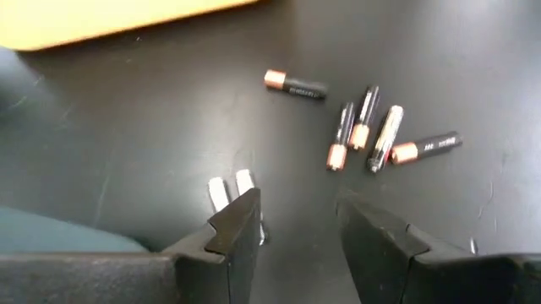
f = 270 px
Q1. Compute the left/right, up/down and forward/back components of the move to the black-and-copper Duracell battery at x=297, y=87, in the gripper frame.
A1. right 6 millimeters; up 36 millimeters; forward 92 millimeters

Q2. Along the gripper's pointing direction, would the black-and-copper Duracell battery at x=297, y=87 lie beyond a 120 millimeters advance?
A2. no

